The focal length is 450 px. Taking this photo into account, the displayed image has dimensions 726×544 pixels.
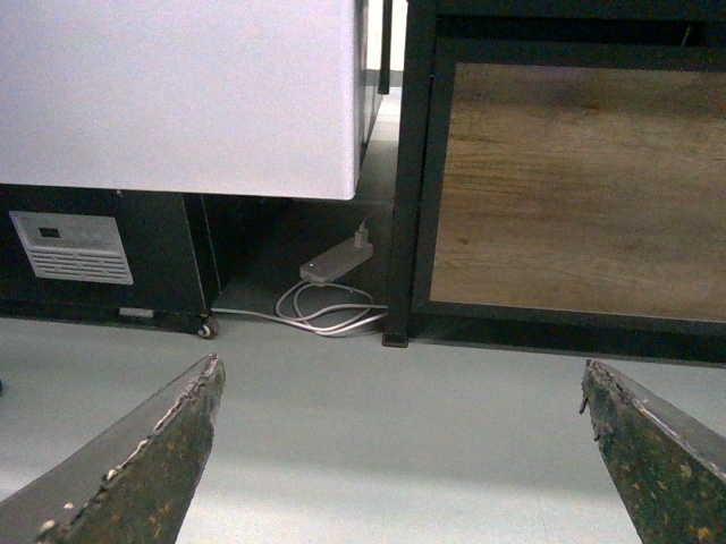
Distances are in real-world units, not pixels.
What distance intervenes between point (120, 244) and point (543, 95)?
0.807 m

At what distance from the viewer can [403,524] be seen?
649 mm

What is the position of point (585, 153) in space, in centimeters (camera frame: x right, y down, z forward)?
(34.9, -19.2, 70.1)

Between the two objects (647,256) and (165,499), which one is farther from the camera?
(647,256)

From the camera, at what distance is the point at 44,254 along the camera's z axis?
2.960 ft

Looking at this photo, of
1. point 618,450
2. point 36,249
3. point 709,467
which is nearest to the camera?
point 709,467

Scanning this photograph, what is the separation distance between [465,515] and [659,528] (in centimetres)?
66.3

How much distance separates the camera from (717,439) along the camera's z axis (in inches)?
2.86

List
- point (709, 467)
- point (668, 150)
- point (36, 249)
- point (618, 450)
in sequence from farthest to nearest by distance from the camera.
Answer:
point (36, 249), point (668, 150), point (618, 450), point (709, 467)

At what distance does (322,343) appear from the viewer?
35.71 inches

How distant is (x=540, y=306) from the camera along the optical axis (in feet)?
2.789

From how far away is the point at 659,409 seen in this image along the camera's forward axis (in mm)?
80

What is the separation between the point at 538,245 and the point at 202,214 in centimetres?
64.3

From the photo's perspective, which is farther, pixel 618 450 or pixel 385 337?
pixel 385 337

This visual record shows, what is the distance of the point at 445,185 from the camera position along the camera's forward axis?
75.0 centimetres

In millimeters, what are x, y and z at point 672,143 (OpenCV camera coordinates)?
(471, -203, 680)

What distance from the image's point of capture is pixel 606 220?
0.758 metres

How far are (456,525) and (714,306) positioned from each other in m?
0.623

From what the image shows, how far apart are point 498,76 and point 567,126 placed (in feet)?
0.433

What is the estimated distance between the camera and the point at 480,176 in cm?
74.3

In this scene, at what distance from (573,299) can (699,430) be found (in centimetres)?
83.4

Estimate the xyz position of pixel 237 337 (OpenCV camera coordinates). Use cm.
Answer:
(-24.8, 12.1, 89.9)
